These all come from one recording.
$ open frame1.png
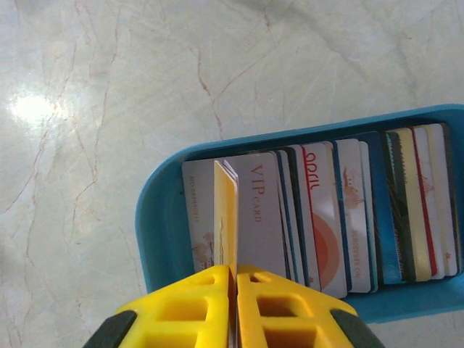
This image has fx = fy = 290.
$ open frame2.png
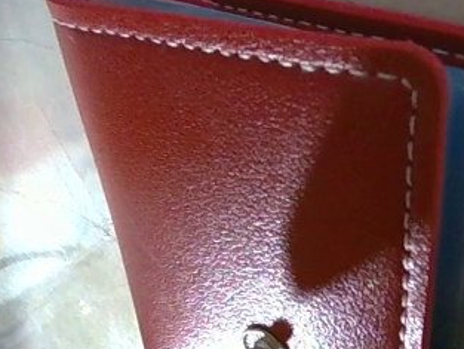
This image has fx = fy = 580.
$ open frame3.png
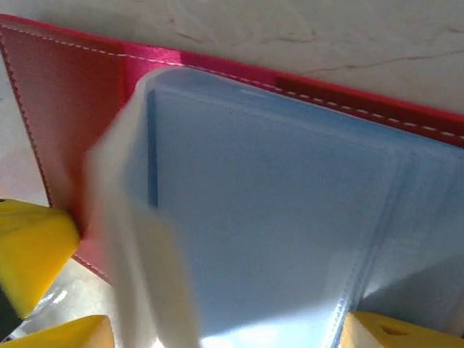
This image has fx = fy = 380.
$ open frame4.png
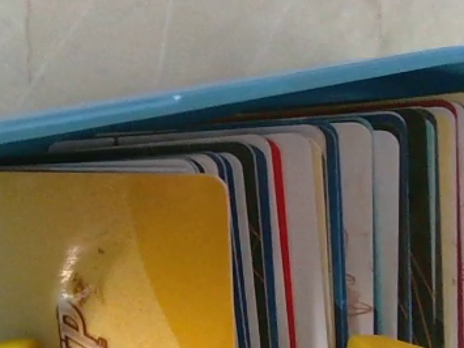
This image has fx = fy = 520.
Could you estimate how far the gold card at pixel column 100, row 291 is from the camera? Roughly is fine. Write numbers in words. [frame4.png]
eighty-three millimetres
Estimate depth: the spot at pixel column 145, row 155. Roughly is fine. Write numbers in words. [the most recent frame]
eighty-seven millimetres
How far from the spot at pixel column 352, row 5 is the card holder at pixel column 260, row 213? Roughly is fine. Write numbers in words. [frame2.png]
thirty-one millimetres
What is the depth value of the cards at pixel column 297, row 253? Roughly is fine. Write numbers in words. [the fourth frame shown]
eighty-eight millimetres
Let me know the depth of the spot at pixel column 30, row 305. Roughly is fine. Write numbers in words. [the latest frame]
eighty-six millimetres
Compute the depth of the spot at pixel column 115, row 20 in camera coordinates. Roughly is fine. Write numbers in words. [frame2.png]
eighty-one millimetres
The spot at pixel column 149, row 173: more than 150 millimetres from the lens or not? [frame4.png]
no
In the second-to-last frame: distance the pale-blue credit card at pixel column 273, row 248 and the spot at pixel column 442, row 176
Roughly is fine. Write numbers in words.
forty-three millimetres
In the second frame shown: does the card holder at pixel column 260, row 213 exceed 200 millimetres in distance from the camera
no
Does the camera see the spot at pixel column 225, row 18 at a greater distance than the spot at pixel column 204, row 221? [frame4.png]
yes
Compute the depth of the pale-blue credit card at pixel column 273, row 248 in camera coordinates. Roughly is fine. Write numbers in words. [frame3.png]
ninety-eight millimetres
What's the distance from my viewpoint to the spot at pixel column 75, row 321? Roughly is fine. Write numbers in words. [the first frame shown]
one hundred eighty millimetres
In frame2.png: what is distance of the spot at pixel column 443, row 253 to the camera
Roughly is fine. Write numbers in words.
seventy-three millimetres
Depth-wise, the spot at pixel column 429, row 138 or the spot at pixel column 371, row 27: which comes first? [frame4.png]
the spot at pixel column 429, row 138
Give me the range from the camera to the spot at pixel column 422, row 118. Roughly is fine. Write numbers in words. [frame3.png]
seventy-two millimetres
